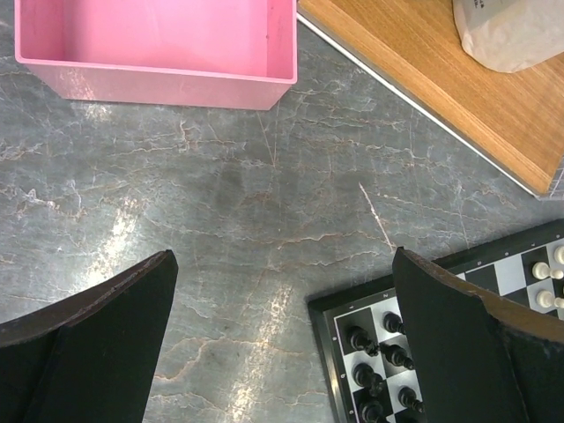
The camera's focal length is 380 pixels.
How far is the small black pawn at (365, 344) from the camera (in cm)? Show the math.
Actual span ≈ 2.9 cm
Endpoints: (349, 329), (376, 355)
Span in the image = √((376 − 349)² + (355 − 329)²) = 37 px
Depth = focal length × actual span ÷ span in the image = 380 × 2.9 ÷ 37 = 29.8 cm
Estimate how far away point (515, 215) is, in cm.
37.0
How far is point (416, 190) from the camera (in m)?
0.34
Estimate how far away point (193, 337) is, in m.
0.29
